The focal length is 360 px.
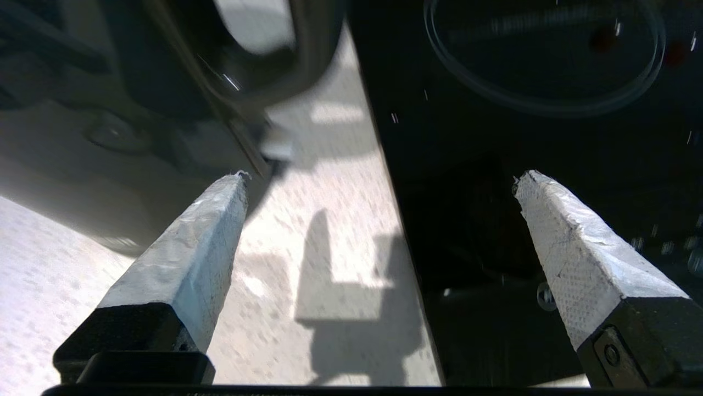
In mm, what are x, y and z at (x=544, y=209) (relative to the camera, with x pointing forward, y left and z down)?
(106, -57, 2)

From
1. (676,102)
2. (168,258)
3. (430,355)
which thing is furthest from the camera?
(676,102)

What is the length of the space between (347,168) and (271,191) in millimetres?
53

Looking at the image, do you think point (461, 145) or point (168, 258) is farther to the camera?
point (461, 145)

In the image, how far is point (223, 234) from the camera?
103mm

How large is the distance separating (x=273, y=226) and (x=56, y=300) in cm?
13.6

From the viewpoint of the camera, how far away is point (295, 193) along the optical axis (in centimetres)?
23.3

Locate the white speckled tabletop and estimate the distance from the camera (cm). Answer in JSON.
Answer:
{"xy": [330, 308], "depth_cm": 20.5}

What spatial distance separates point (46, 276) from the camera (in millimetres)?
217

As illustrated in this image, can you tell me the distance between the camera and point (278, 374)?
0.192m

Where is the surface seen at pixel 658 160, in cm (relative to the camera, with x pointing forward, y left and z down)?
(23.1, -20.0, -2.8)

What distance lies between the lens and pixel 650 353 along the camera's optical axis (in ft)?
0.215

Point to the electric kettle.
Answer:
(165, 72)

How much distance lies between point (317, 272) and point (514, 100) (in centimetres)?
18.1

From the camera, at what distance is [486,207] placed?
0.726 feet

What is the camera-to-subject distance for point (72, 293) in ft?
0.697

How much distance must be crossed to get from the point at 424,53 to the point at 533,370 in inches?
8.76

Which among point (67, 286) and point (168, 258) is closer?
point (168, 258)

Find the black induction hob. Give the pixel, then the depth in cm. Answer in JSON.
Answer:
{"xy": [521, 138], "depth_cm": 23.9}

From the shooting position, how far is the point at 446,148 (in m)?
0.238
